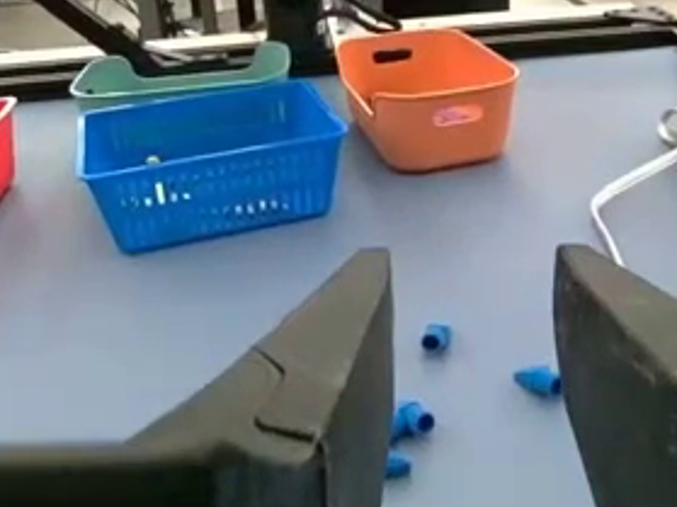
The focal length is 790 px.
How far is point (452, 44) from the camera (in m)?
0.631
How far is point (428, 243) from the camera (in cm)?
44.7
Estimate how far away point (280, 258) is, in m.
0.442
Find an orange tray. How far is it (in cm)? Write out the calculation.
Location: (442, 107)
Opposite edges: (350, 106), (513, 94)
Apparent size = sqrt((513 - 350)**2 + (106 - 94)**2) = 163 px
True size ~ 11.1 cm
Distance = focal length * true size / apparent size = 790 * 11.1 / 163 = 53.8 cm
